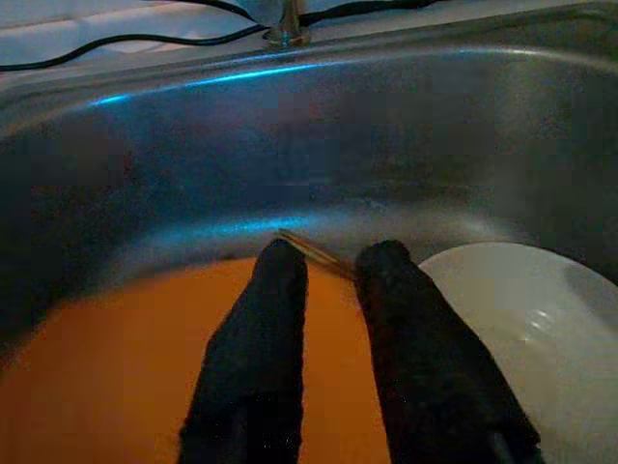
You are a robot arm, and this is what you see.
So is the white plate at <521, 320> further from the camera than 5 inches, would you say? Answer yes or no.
yes

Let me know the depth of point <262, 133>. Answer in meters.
around 0.347 meters

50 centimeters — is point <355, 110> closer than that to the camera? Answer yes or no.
yes

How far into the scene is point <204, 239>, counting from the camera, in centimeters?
around 40.3 centimeters

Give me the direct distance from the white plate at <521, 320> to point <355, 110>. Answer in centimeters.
around 20.9 centimeters

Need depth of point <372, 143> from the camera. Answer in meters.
around 0.349 meters

